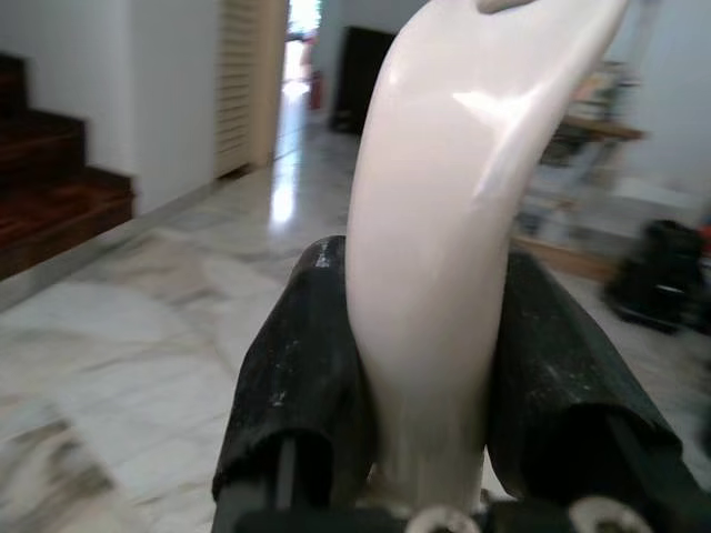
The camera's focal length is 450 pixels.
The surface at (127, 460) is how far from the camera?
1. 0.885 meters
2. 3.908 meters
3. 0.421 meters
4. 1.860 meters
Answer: 1
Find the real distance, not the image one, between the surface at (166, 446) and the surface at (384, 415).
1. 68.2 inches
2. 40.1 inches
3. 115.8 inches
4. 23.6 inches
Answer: 2
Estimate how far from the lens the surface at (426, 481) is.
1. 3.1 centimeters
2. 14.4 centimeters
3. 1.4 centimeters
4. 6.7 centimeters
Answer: 4
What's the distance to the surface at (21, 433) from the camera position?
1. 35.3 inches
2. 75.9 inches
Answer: 1
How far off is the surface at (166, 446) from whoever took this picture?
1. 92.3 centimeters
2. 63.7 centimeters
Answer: 1
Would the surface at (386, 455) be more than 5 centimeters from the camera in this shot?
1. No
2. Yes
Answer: 2
